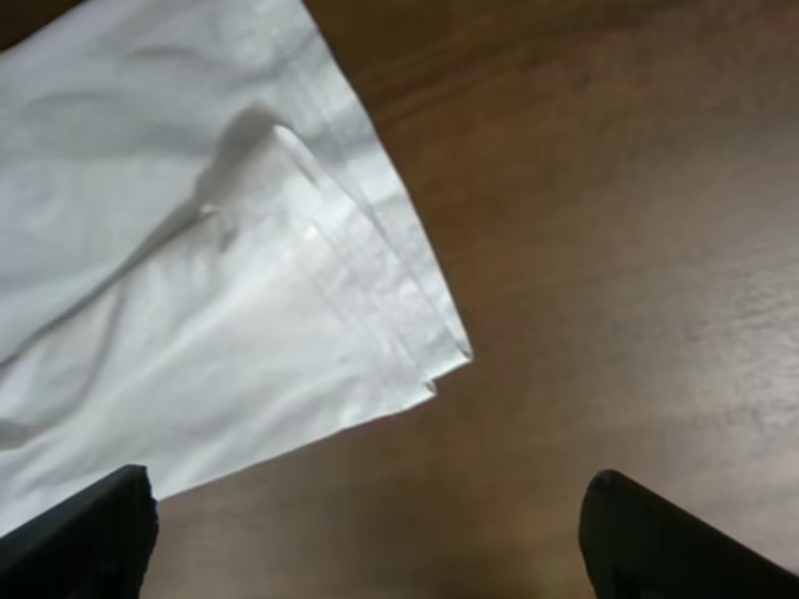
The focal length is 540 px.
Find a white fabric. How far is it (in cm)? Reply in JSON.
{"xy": [145, 290], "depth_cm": 30.5}
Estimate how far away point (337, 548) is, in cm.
34.2
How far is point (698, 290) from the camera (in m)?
0.25
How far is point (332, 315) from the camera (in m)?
0.29
